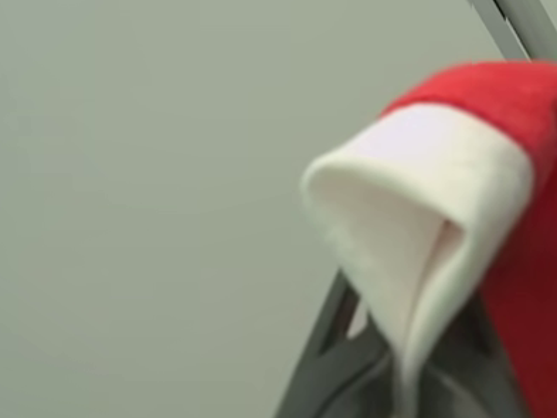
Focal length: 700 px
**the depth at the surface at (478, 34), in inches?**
About 27.0 in.

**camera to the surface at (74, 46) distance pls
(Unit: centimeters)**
Somewhere near 52.1 cm.

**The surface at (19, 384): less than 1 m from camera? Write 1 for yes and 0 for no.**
1

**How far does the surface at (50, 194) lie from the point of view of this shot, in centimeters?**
51.1 cm from the camera.

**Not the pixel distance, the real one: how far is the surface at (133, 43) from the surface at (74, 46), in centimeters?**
The distance is about 4.3 cm.

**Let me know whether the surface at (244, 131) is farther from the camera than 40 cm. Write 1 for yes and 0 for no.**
1

